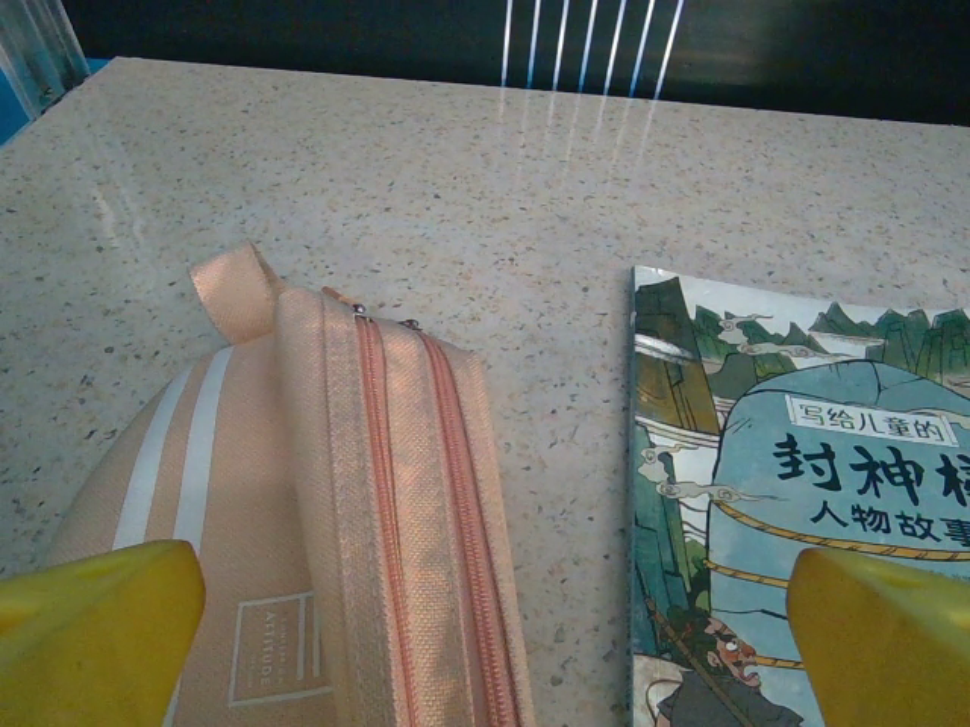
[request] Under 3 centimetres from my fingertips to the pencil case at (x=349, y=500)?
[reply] nope
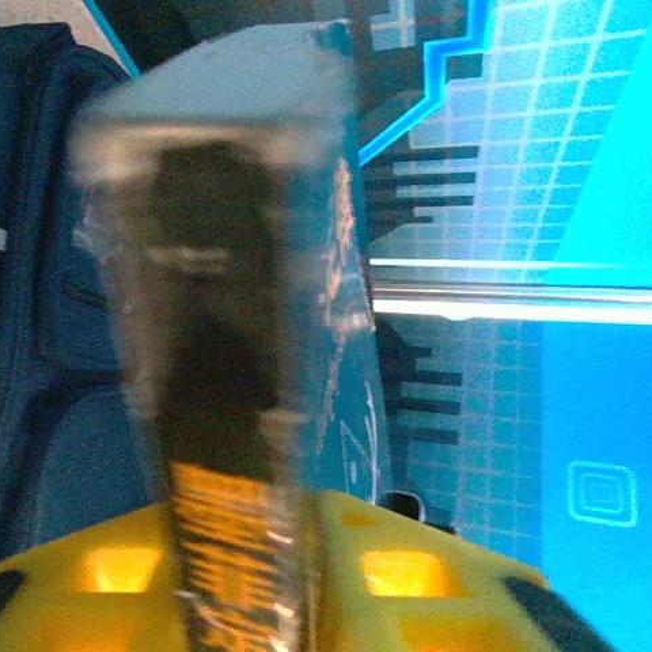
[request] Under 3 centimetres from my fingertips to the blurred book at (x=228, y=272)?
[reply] nope
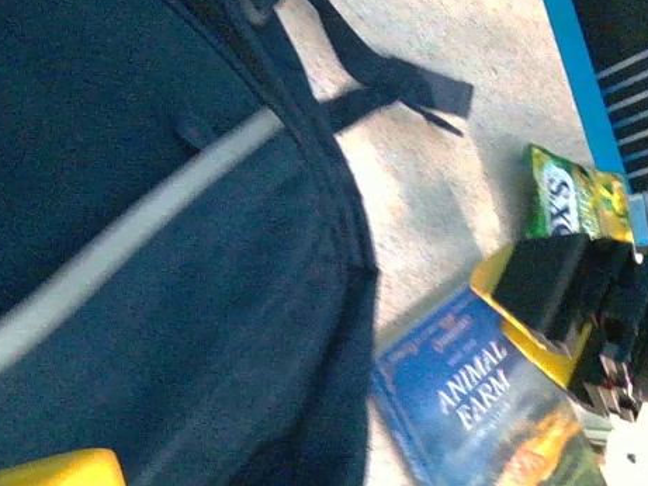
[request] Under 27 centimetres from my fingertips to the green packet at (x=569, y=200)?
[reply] nope
